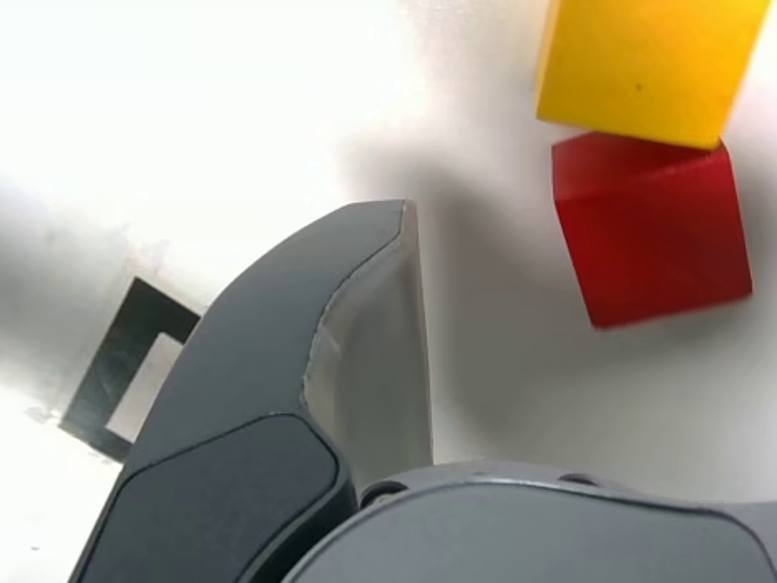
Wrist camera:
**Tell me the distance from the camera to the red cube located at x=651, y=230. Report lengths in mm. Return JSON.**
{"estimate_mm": 157}

